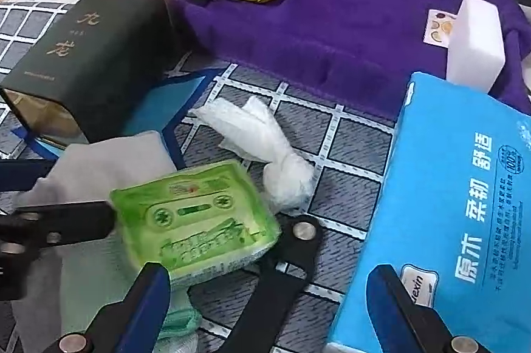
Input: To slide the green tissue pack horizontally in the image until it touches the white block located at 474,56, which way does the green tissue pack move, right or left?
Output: right
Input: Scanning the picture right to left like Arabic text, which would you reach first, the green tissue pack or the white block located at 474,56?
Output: the white block
